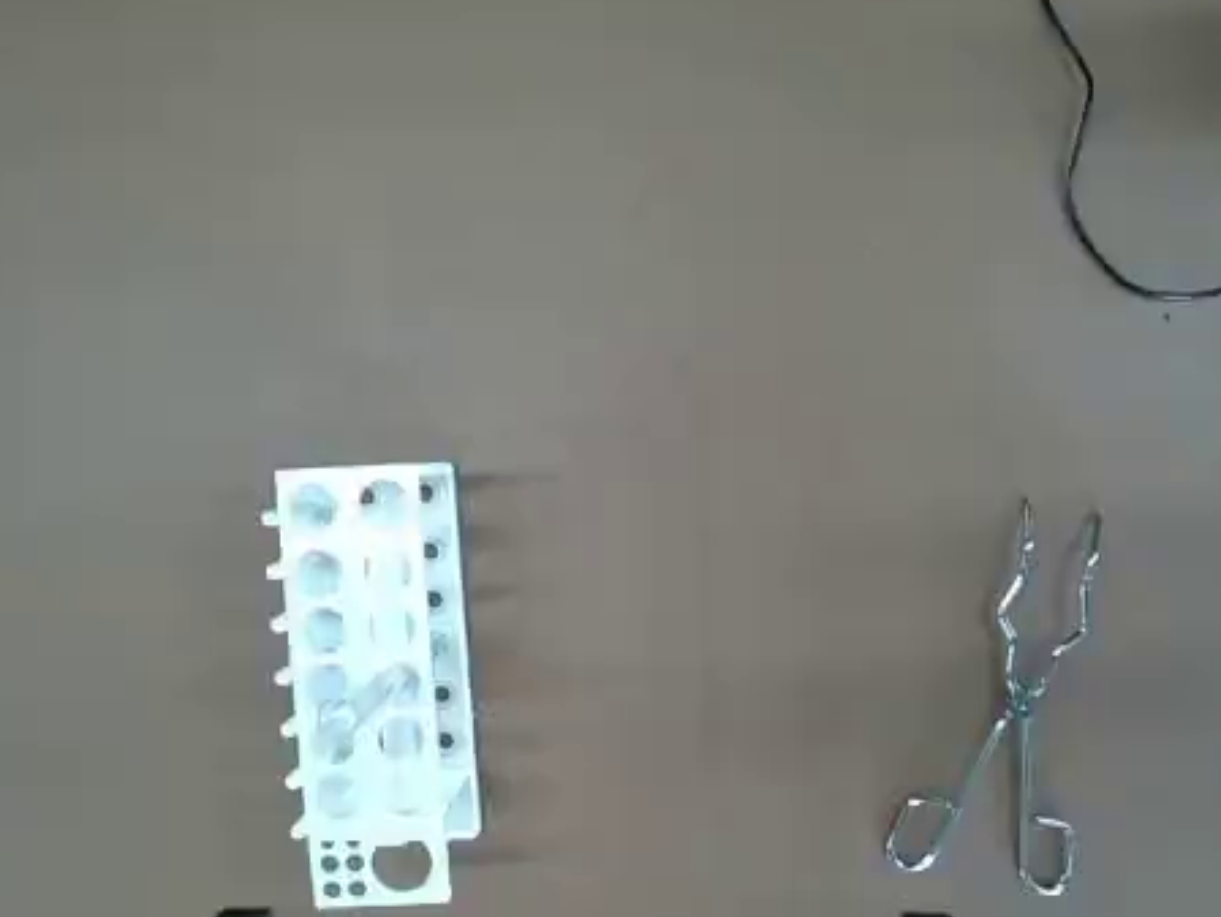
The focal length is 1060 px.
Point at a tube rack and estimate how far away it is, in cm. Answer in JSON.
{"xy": [373, 684], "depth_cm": 52.0}
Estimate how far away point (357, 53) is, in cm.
57.1
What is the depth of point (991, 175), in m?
0.58
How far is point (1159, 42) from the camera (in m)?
0.57
